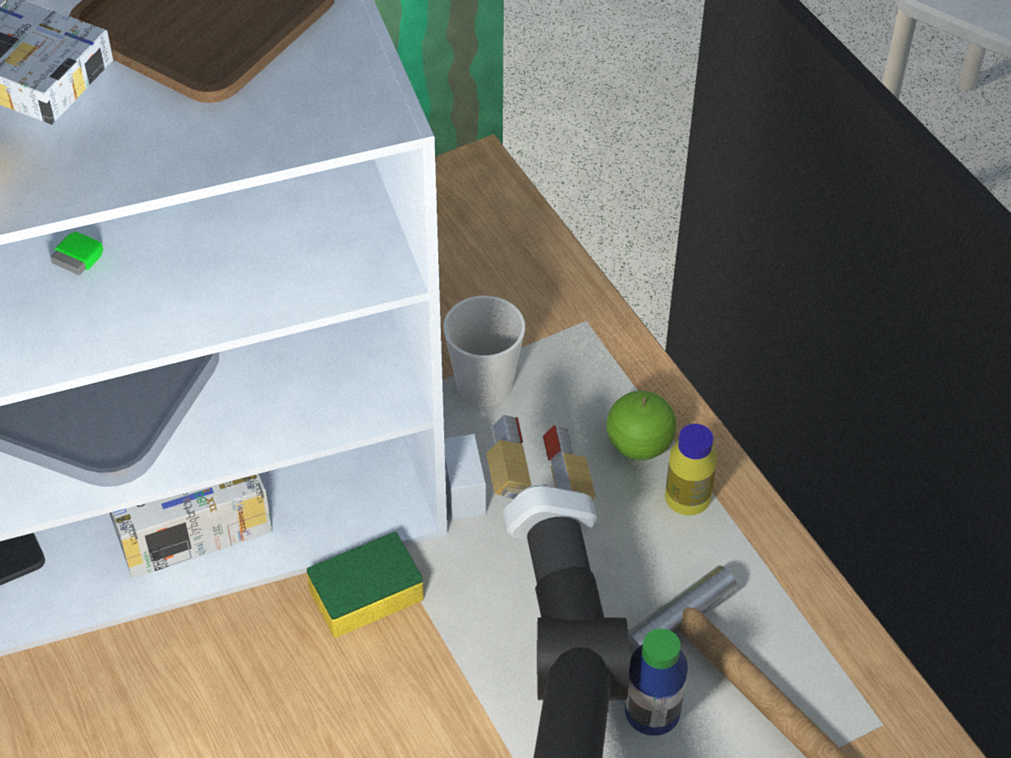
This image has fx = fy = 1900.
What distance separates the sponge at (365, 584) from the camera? It's about 5.4 feet away.
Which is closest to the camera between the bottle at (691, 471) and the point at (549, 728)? I'd say the point at (549, 728).
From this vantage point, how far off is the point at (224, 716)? Roughly 5.2 feet from the viewpoint.
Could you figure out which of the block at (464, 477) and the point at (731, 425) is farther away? It's the point at (731, 425).
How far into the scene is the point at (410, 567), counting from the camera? I'd estimate 5.4 feet.
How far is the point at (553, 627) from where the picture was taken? It's 5.0 feet away.
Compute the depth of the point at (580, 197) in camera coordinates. About 9.8 feet from the camera.
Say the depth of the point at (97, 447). Maybe 5.1 feet.
